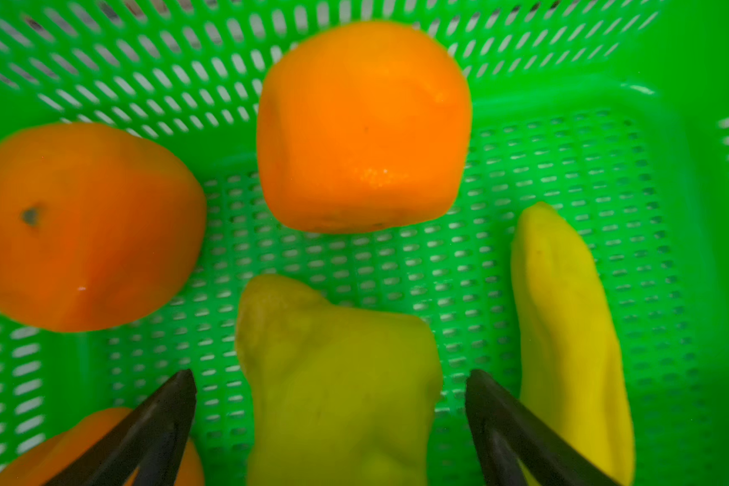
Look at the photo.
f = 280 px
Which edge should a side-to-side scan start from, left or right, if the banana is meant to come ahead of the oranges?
right
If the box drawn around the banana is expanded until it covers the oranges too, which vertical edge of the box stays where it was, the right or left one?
right
